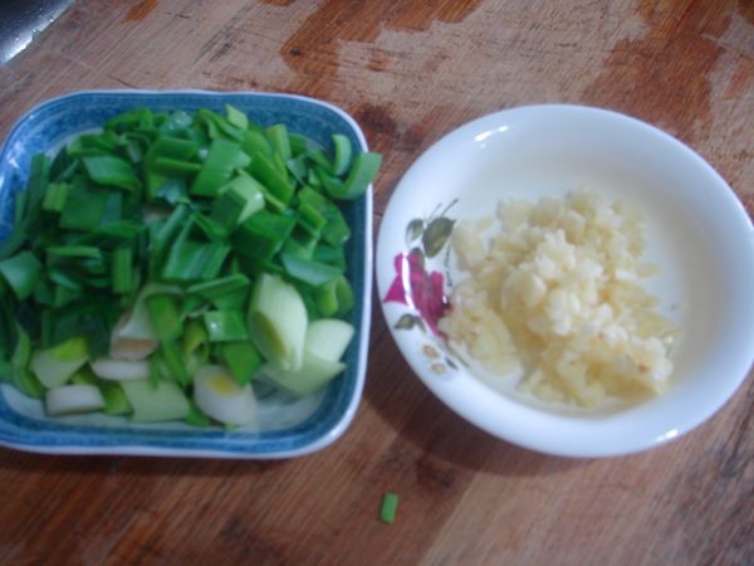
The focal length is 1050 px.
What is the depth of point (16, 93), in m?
0.352
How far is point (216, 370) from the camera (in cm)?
27.8
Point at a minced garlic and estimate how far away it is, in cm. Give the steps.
Pixel: (561, 299)
Edge pixels: (460, 221), (666, 380)
Span in pixels = √((666 − 460)² + (380 − 221)²) = 260 px
Real span ≈ 7.3 cm
Depth = focal length × real span ÷ span in pixels = 1050 × 7.3 ÷ 260 = 29.5 cm
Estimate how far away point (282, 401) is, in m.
0.289
